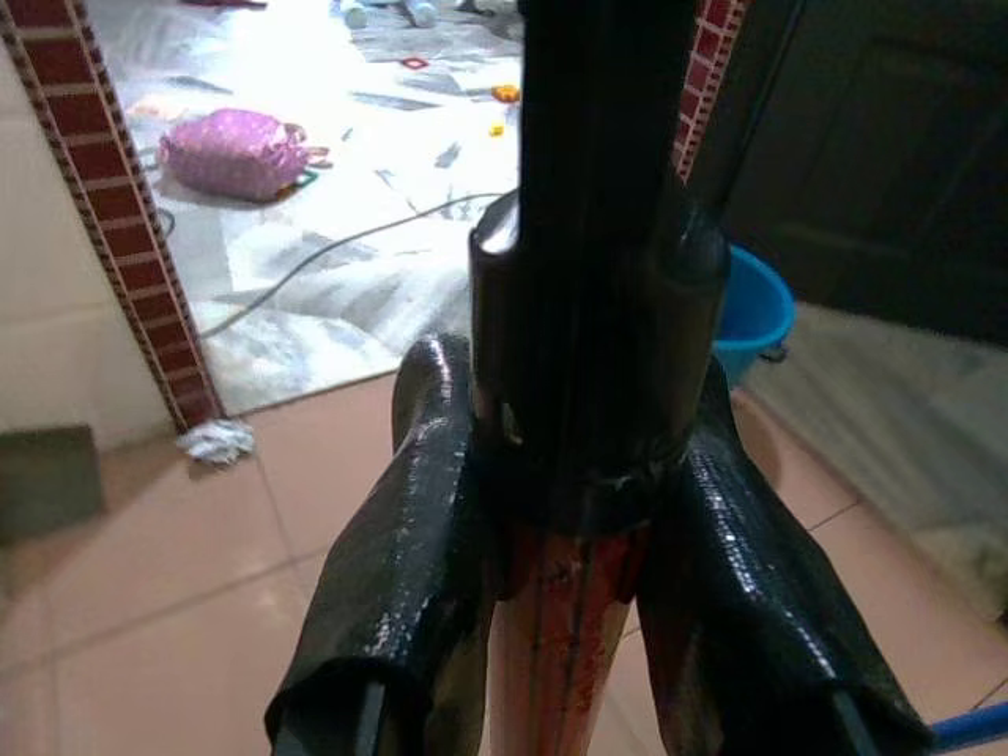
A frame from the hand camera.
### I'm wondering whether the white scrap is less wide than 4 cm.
No.

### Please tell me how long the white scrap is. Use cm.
Approx. 11.2 cm.

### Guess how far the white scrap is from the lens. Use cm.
Approx. 96.6 cm.

